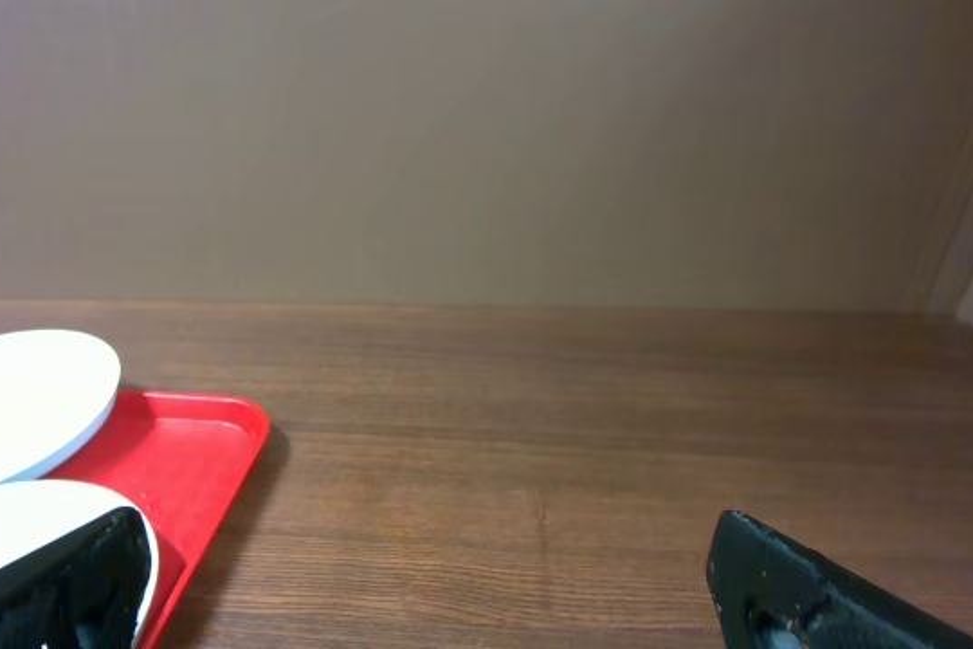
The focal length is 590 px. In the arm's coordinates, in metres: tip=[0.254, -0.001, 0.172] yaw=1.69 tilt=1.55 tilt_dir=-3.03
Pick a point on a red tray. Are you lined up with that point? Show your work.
Red tray: pixel (191, 442)
Spot straight below the gripper: below the image
Error right in the image: about -0.166 m
Error up in the image: about 0.262 m
Image right, in the arm's axes = (cos(yaw), sin(yaw)) = (cos(1.69), sin(1.69)) = (-0.119, 0.993)
Image up, in the arm's axes = (-sin(yaw), cos(yaw)) = (-0.993, -0.119)
Move = error right * image right + error up * image up = -0.166 * (-0.119, 0.993) + 0.262 * (-0.993, -0.119) = (-0.240, -0.196) m
New position = tip + move = (0.254, -0.001) + (-0.240, -0.196) = (0.014, -0.197) m
Length of the move = sqrt((-0.240)^2 + (-0.196)^2) = 0.310 m
Lined up (within 0.02 m)? 0.310 >= 0.02, so no
